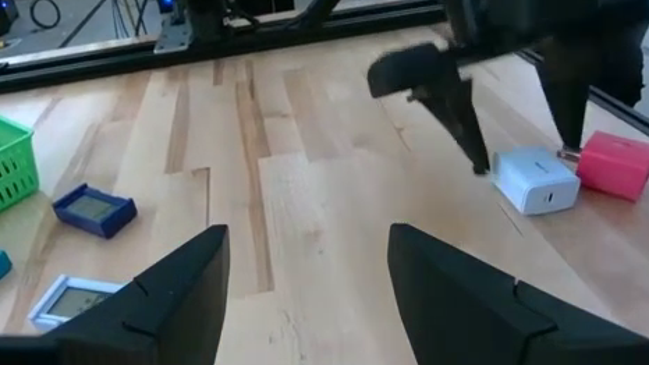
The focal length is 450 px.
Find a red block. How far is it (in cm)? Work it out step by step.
Position in the image: (616, 165)
Endpoints: (607, 193), (624, 138)
Apparent span = sqrt((624 - 607)^2 + (193 - 138)^2) = 58 px
Actual span: about 3.8 cm
Depth = focal length * actual span / apparent span = 450 * 3.8 / 58 = 29.5 cm
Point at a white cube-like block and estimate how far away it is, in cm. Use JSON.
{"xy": [535, 180], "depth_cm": 29.1}
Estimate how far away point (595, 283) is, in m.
0.250
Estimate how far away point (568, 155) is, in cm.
32.5
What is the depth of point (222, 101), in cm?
51.8
